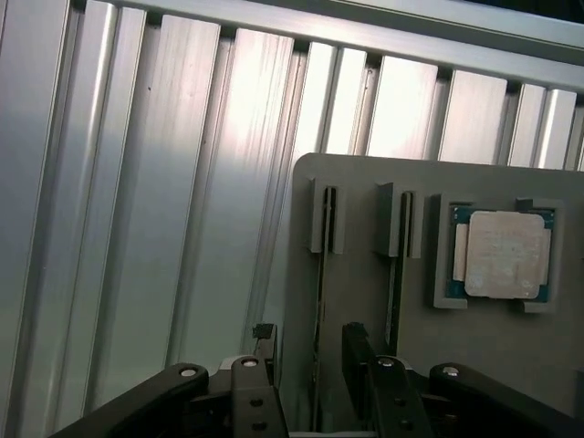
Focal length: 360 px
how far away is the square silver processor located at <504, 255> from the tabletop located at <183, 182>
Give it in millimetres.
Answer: around 169 mm
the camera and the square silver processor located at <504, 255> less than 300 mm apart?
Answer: yep
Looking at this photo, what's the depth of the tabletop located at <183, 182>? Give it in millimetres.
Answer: around 193 mm
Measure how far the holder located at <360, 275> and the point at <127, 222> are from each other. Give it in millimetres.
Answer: around 128 mm
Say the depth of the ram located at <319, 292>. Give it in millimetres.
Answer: around 177 mm
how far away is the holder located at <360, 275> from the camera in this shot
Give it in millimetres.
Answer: around 188 mm
